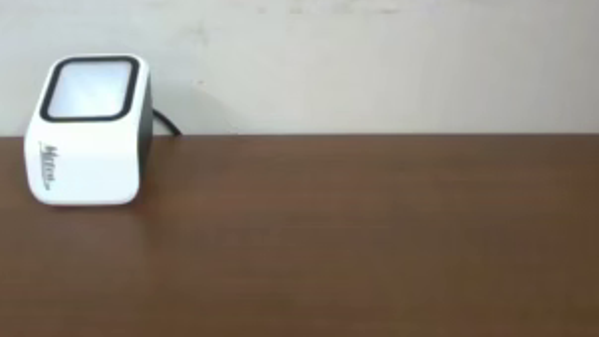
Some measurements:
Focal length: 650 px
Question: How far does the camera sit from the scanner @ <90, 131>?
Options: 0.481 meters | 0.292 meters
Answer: 0.481 meters

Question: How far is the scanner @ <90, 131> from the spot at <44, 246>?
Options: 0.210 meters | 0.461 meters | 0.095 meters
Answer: 0.095 meters

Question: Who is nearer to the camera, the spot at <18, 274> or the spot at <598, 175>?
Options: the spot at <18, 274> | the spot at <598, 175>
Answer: the spot at <18, 274>

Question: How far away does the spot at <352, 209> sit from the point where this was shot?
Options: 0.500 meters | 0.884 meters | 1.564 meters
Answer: 0.500 meters

